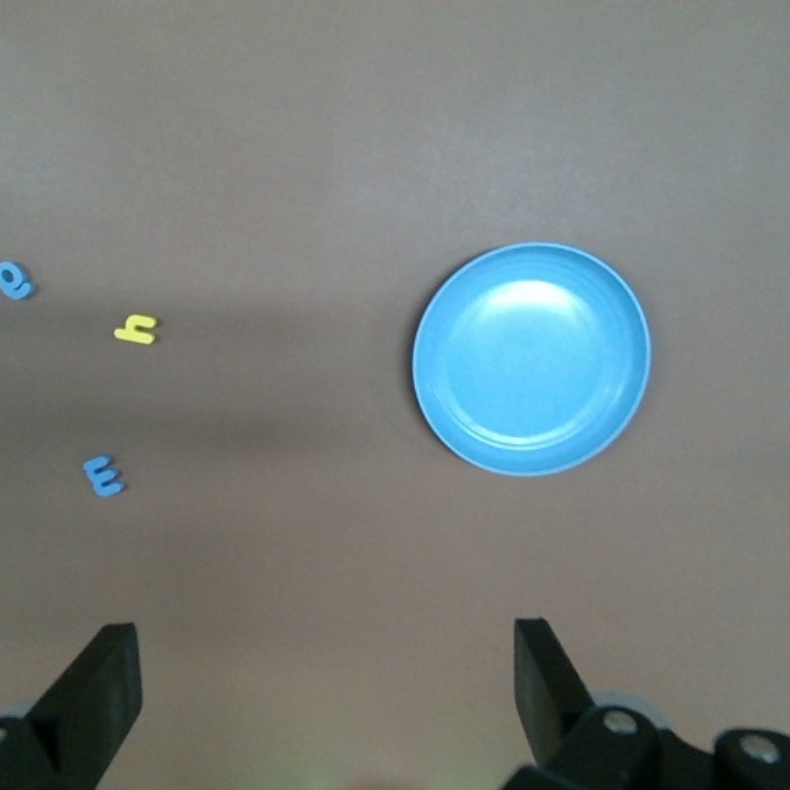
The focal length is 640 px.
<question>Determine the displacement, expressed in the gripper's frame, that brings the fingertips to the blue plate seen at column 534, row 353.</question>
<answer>0.154 m right, 0.053 m up and 0.388 m forward</answer>
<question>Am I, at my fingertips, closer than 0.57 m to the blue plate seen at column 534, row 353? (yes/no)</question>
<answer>yes</answer>
